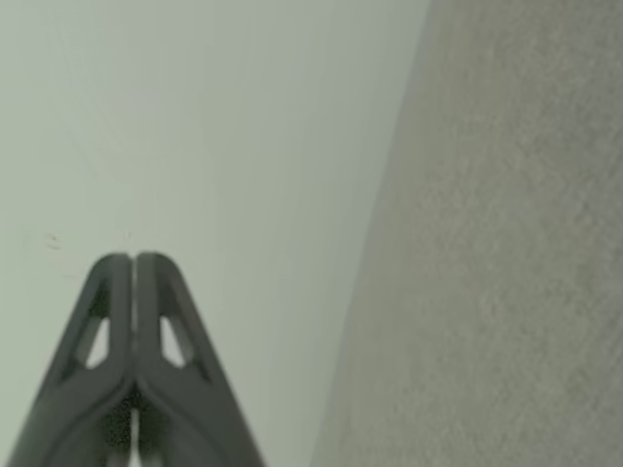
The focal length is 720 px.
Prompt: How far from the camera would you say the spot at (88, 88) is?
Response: 588 mm

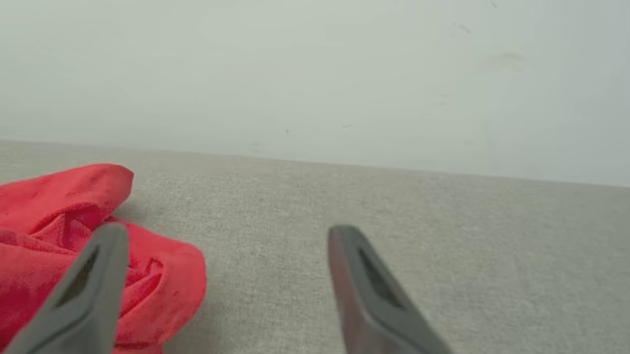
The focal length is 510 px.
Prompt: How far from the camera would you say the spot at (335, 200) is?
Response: 397 mm

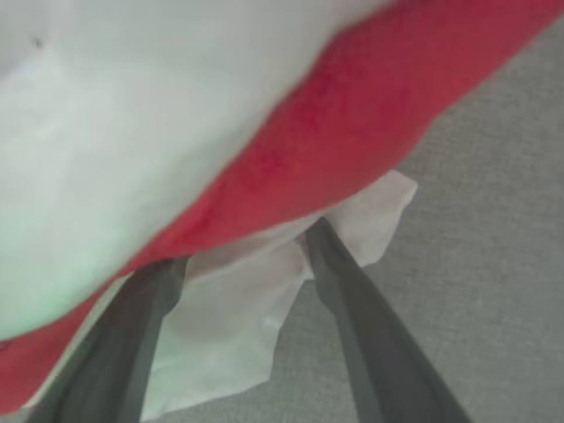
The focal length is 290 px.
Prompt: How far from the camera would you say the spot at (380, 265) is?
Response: 109 mm

